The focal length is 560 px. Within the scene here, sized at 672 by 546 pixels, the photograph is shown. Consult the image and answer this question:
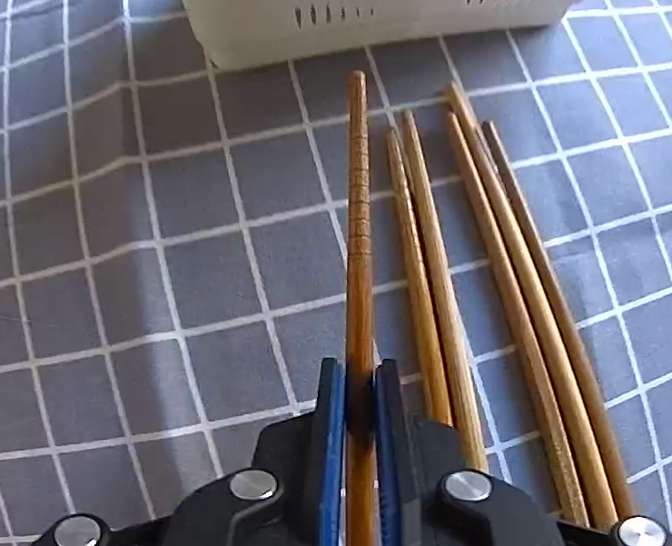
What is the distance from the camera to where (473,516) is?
7.5cm

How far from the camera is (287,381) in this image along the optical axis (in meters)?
0.16

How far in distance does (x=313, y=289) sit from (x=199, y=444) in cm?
5.6

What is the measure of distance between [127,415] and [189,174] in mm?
75

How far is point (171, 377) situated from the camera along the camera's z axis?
0.508 ft

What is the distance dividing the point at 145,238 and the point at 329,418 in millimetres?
91

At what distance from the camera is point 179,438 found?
0.15 meters

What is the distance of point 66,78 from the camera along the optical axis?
171 millimetres

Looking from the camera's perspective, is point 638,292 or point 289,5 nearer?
point 289,5

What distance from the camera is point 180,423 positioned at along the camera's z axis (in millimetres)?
152

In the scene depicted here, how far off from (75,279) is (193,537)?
112 millimetres

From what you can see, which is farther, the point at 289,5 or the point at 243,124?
the point at 243,124

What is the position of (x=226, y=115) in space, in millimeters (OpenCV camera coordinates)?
(-35, -49, 170)

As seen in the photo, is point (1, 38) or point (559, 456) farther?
point (1, 38)

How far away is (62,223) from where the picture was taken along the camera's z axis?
0.532 ft

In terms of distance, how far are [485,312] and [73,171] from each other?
13.7cm

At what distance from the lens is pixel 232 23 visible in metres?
0.14

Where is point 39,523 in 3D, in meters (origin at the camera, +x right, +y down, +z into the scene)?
(-0.093, 0.079, 0.144)

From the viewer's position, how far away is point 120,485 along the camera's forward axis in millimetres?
148

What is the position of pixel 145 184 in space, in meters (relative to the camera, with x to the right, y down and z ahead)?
(-0.059, -0.027, 0.165)

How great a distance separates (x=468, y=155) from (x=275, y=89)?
6.5 cm
